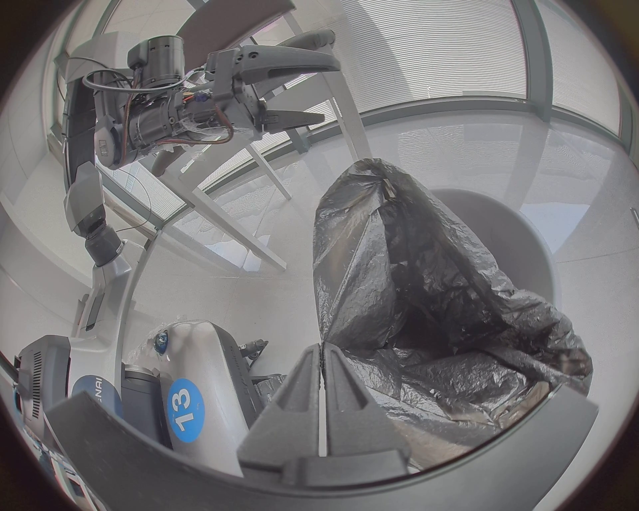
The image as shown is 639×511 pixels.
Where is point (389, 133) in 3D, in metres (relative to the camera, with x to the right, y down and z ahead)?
(0.336, -0.588, 0.687)

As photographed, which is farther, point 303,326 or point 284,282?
point 284,282

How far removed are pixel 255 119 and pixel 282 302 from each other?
1.458ft

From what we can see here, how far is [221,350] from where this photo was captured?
0.234 meters

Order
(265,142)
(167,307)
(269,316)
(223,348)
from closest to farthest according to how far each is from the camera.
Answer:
(223,348) → (269,316) → (167,307) → (265,142)

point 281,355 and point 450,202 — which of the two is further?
point 281,355

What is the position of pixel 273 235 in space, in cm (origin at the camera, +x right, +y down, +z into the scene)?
(-18.4, -8.0, 66.6)

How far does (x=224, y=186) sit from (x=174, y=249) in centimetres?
69.6

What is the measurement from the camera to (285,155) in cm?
104.6

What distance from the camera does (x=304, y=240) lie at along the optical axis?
0.573 metres

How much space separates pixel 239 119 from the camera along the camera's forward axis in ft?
0.469

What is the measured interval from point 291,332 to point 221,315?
33.1cm

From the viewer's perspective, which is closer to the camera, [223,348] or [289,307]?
[223,348]

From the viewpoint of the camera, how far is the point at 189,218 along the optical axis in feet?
4.433

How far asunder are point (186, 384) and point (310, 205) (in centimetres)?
64.2

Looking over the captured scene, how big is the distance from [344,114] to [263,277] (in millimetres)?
518

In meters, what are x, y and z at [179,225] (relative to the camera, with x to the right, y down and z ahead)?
(-1.407, -0.305, 1.415)

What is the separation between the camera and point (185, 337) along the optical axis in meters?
0.240

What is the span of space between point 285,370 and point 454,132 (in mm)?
1054

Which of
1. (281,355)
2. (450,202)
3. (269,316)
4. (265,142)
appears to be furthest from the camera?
(265,142)

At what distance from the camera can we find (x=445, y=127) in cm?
55.1

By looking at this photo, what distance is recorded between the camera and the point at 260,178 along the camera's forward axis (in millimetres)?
1026

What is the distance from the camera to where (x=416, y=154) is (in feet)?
1.794
